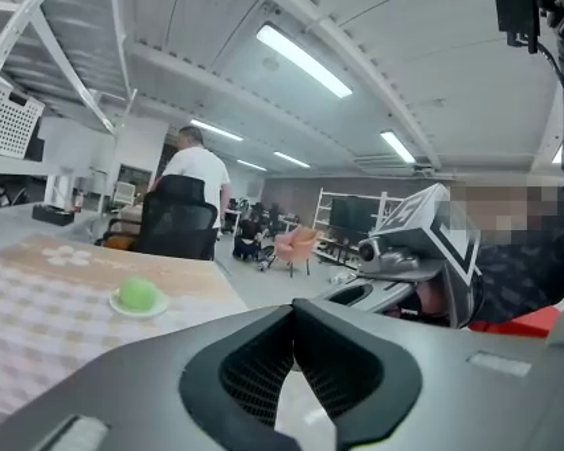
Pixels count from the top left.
What distance separates point (381, 189) from the camera? In m, please.

approx. 4.57 meters

Let me check the distance from point (121, 162) to point (388, 65). In m, please.

approx. 6.55 meters

What's the depth to point (121, 162)? In m, please.

approx. 4.63 meters

How much further away from here is point (371, 111) than point (388, 65)? In m, please.

approx. 1.07 meters

What's the distance to point (152, 299) from the camera position? In m, please.

approx. 0.45 meters

How far off is point (352, 139) from whoever took this picture? In m, please.

approx. 3.94 meters

Checking: how far is point (278, 262) from my camera right now? In m, please.

approx. 4.25 meters

